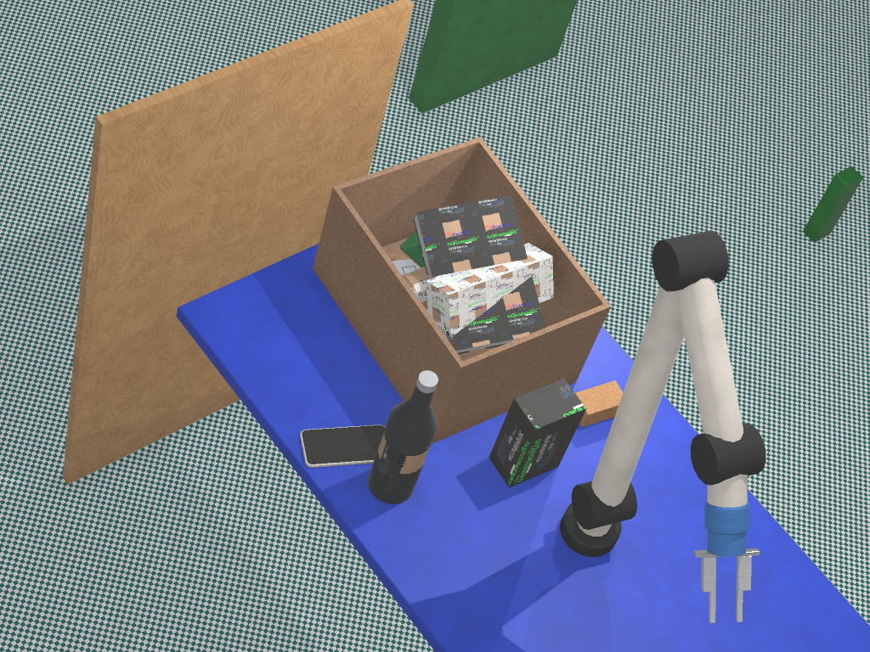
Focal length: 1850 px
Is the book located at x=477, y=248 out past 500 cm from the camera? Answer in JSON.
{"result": false}
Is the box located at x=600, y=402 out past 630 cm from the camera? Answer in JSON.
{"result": false}
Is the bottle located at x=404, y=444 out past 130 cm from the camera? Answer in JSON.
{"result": true}
